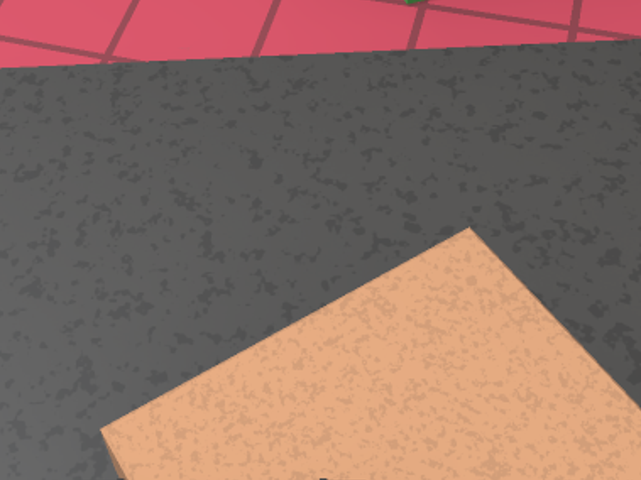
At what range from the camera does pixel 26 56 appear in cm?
25.3

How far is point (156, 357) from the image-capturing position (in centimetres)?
20.1

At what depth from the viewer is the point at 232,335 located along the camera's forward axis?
0.205 m

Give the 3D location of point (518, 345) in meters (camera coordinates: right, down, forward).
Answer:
(0.035, 0.019, 0.180)

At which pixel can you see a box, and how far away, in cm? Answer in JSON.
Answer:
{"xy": [455, 453], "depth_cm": 16.8}

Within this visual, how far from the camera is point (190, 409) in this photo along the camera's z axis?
0.170 meters

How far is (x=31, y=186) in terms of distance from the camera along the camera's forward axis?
0.226m

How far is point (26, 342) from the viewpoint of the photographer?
0.662 ft

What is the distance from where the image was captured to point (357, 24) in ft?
0.857

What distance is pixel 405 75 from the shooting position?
24.9cm
